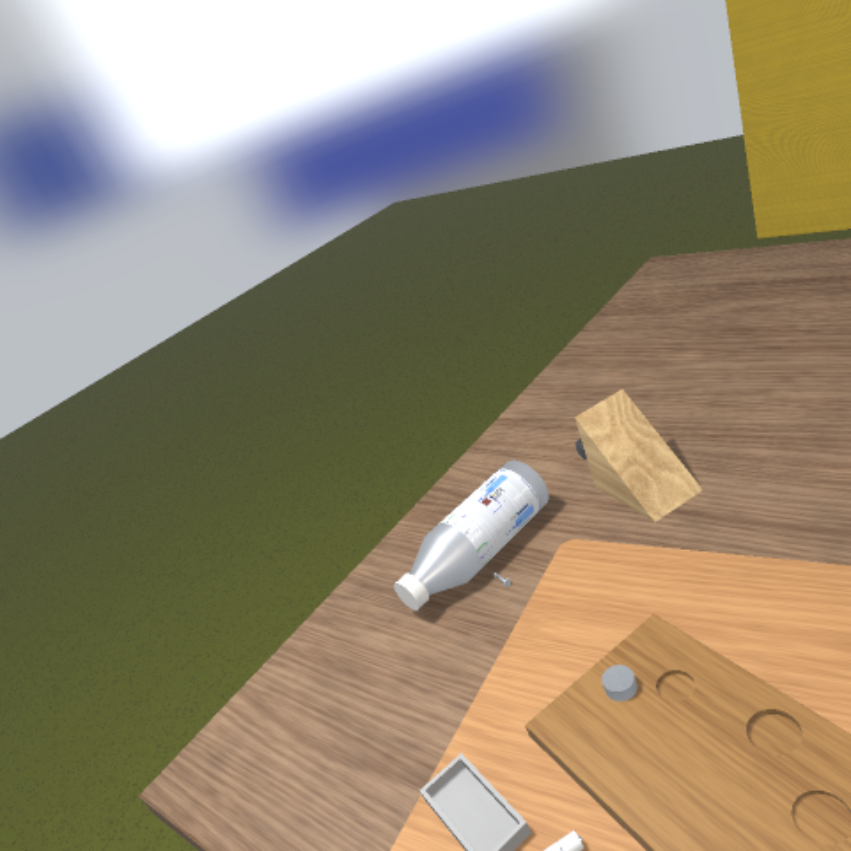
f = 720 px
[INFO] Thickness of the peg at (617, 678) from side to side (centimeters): 2.2 centimetres
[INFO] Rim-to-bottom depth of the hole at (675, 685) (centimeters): 0.4 centimetres
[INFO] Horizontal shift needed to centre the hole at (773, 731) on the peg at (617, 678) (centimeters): 9.8 centimetres
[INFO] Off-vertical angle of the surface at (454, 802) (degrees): 90°
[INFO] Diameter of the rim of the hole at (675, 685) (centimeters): 2.5 centimetres
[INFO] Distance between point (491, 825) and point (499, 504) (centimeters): 27.4 centimetres
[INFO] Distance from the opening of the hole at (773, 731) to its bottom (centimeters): 0.5 centimetres
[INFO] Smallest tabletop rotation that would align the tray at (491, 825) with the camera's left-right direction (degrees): 57°
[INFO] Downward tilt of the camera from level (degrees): 26°
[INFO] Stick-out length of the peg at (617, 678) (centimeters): 1.0 centimetres
